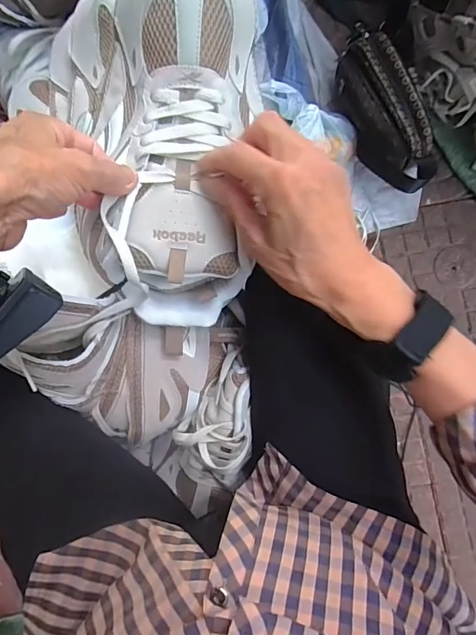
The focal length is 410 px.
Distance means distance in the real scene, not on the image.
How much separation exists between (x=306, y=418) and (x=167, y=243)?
0.588ft

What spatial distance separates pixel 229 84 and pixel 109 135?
9.8cm

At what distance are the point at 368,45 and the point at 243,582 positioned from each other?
73.4cm

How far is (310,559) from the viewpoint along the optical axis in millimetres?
298

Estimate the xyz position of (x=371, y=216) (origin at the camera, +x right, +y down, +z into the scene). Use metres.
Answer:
(0.244, -0.184, 0.750)

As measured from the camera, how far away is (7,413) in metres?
0.379

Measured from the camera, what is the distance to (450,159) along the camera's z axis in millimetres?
744

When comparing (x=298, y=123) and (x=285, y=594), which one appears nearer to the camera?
(x=285, y=594)

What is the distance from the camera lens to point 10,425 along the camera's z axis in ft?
1.244

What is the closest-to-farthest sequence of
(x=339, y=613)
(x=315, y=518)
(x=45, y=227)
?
1. (x=339, y=613)
2. (x=315, y=518)
3. (x=45, y=227)

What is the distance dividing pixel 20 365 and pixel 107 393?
0.275 feet

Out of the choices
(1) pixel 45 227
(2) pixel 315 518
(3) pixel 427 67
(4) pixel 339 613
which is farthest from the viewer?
(3) pixel 427 67

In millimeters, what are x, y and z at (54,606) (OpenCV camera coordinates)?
(-156, 245, 349)

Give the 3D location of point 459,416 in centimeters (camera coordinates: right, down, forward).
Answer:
(12.9, 5.8, 24.0)

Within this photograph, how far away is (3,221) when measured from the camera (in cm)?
20.6

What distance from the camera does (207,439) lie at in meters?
0.377

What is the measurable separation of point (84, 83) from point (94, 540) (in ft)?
1.304

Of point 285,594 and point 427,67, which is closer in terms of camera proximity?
point 285,594

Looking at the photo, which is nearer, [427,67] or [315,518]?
[315,518]

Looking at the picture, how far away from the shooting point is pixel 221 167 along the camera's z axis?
0.839 ft

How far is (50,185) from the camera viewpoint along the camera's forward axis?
0.212 meters

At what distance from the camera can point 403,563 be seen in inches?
12.51
